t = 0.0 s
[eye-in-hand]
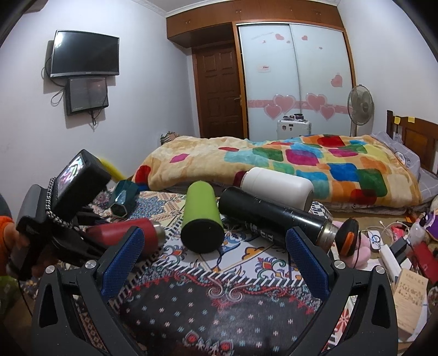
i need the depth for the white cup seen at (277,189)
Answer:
~28.2 cm
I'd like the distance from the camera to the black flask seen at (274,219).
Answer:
~22.8 cm
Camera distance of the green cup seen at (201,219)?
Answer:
~22.6 cm
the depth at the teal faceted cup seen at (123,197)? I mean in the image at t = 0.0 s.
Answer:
~35.6 cm
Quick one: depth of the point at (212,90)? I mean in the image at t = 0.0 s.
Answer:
~257.6 cm
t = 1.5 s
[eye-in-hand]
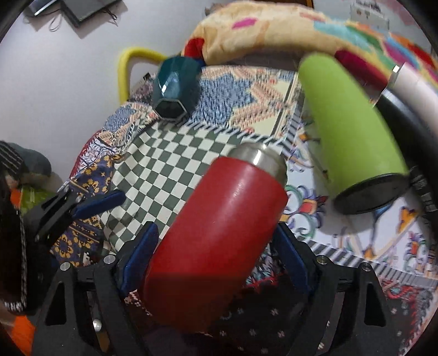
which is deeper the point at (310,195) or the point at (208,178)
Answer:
The point at (310,195)
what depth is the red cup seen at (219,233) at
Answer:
~7.7 cm
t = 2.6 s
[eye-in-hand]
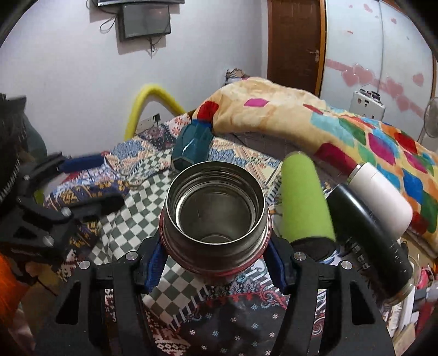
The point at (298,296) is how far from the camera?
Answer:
~4.8 cm
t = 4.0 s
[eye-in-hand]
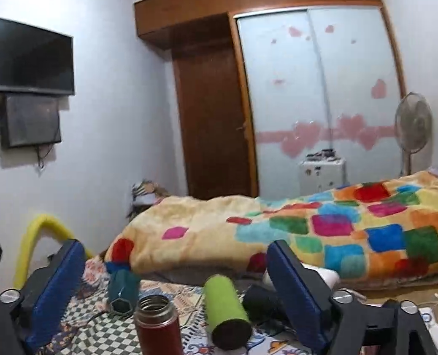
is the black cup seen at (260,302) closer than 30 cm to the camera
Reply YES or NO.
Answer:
NO
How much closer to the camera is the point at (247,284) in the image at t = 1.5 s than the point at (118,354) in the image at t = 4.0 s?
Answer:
22.0 cm
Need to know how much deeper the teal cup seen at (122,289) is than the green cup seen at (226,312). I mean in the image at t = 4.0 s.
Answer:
~9.6 cm
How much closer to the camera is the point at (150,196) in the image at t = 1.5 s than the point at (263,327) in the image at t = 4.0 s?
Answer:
22.2 cm
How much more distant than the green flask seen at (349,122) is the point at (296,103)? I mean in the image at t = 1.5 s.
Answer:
~9.5 cm
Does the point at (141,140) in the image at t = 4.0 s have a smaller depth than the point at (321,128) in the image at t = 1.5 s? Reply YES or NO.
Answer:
NO
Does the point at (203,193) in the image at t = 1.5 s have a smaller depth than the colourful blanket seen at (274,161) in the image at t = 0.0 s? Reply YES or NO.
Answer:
YES
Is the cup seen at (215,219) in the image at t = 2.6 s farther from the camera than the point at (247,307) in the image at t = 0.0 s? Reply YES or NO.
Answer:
NO
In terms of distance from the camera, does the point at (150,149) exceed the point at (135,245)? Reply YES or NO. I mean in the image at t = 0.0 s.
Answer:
YES
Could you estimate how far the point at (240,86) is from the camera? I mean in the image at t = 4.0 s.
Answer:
~225.7 cm
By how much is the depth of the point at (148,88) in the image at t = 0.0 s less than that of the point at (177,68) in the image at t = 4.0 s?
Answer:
130.7 cm
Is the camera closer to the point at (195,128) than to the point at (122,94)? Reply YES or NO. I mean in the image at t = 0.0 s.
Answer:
NO
